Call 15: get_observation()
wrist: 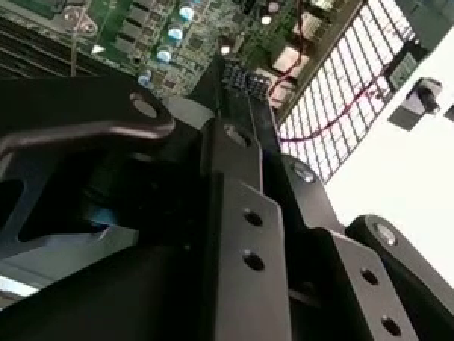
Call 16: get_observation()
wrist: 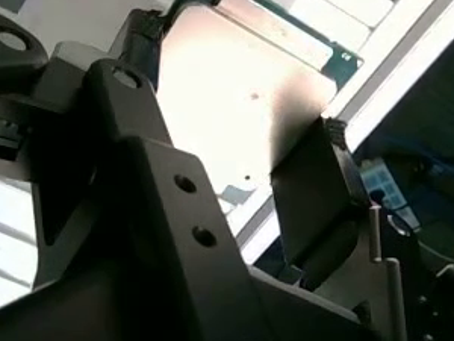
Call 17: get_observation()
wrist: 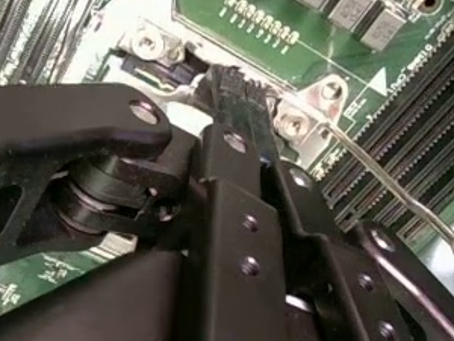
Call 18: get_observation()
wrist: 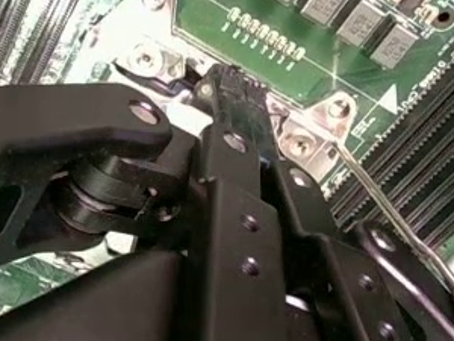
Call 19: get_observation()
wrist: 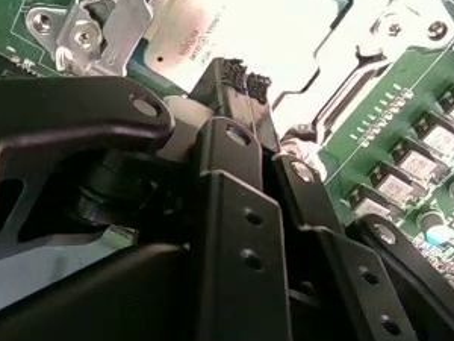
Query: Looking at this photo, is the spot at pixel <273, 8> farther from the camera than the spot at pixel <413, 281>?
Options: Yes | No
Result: Yes
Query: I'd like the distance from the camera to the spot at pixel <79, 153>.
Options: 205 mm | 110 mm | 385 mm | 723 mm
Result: 110 mm
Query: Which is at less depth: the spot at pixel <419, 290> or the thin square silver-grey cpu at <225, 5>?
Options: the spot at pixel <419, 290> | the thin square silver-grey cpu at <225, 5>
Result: the spot at pixel <419, 290>
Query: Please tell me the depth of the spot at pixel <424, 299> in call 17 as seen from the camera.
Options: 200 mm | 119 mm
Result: 119 mm
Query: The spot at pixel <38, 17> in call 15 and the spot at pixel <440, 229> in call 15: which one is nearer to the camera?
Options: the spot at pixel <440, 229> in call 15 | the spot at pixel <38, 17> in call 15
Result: the spot at pixel <38, 17> in call 15
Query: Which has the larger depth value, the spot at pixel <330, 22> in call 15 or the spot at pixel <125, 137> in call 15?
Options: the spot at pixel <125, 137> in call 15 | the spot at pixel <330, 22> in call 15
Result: the spot at pixel <330, 22> in call 15
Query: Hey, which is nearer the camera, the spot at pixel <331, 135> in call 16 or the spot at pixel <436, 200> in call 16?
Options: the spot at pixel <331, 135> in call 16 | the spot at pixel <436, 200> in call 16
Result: the spot at pixel <331, 135> in call 16
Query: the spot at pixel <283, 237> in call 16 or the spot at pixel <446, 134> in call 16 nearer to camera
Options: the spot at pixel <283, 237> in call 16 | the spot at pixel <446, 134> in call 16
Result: the spot at pixel <283, 237> in call 16
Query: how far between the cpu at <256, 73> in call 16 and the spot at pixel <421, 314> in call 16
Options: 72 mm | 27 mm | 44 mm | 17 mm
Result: 72 mm
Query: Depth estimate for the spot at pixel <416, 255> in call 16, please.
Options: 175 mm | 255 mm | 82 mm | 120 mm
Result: 120 mm
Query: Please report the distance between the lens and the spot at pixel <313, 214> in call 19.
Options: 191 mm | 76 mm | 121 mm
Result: 121 mm
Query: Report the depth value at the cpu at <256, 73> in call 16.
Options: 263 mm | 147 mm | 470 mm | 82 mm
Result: 147 mm
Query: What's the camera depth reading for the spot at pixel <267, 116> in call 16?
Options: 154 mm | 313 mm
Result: 154 mm
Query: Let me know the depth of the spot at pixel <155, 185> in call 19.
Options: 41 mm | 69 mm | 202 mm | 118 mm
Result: 118 mm
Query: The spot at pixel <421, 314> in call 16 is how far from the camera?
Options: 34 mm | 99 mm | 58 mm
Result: 99 mm
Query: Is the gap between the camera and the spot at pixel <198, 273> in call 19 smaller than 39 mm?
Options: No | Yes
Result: No
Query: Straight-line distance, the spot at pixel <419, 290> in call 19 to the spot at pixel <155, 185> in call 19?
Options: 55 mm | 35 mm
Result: 55 mm
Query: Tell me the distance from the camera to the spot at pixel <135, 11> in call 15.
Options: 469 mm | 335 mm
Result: 335 mm
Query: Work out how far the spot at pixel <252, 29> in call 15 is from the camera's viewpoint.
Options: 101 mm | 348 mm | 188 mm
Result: 348 mm
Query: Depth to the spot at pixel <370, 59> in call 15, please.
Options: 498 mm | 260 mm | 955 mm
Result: 260 mm
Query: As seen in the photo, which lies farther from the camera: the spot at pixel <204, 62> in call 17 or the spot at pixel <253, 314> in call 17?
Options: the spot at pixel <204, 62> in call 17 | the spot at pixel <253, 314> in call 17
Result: the spot at pixel <204, 62> in call 17
